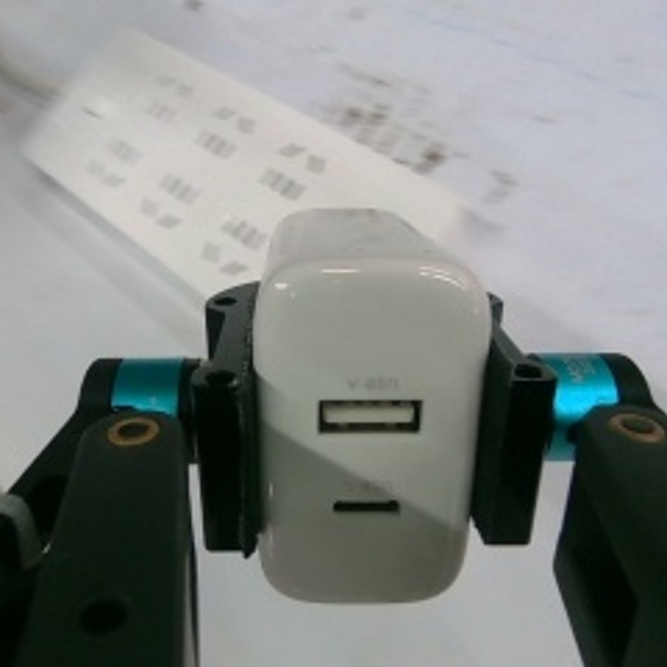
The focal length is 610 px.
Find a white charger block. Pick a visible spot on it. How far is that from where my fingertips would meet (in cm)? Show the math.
Where the fingertips would meet: at (335, 368), depth ≈ 11.2 cm
White charger block: at (373, 323), depth ≈ 8.1 cm
Ahead = object depth - fingertip depth = 8.1 - 11.2 = -3.1 cm
Right of the fingertips ≈ 0.3 cm
Down from the fingertips ≈ -0.8 cm
Total distance = sqrt(ahead^2 + right^2 + down^2) = sqrt((-3.1)^2 + 0.3^2 + (-0.8)^2) = 3.2 cm
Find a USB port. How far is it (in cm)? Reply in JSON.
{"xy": [343, 415], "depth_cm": 8.5}
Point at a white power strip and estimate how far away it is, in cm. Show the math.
Pixel: (184, 154)
Opposite edges: (190, 284), (281, 105)
Apparent size = sqrt((281 - 190)^2 + (284 - 105)^2) = 201 px
True size ≈ 8.7 cm
Distance = focal length * true size / apparent size = 610 * 8.7 / 201 = 26.4 cm
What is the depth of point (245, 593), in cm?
22.7
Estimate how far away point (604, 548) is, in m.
0.067
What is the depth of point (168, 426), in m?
0.075
